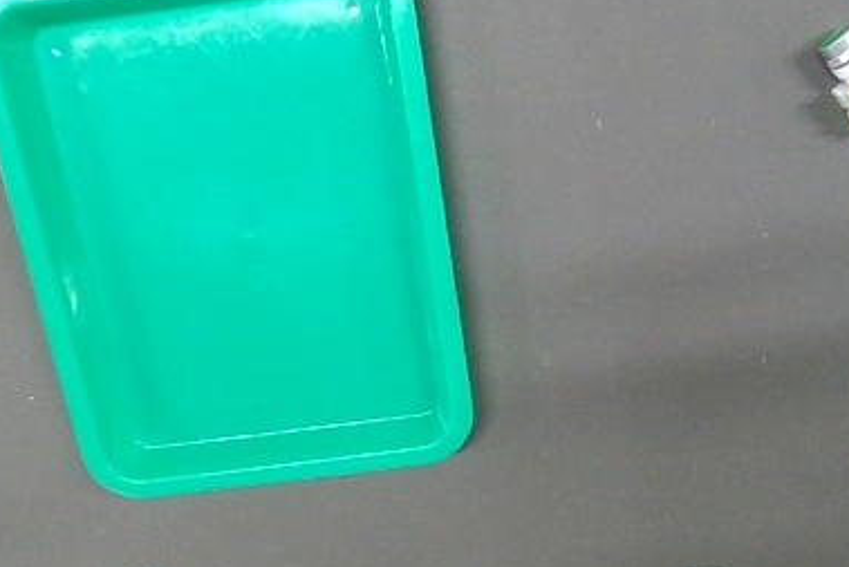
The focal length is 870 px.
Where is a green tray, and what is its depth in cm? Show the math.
Pixel: (209, 124)
Endpoints: (23, 252), (440, 191)
Size in pixels = √((440 - 23)² + (252 - 191)²) = 421 px
Real size ≈ 26.4 cm
Depth = focal length × real size / size in pixels = 870 × 26.4 / 421 = 54.6 cm
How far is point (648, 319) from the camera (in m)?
0.58
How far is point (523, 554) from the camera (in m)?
0.63
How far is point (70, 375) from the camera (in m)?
0.56
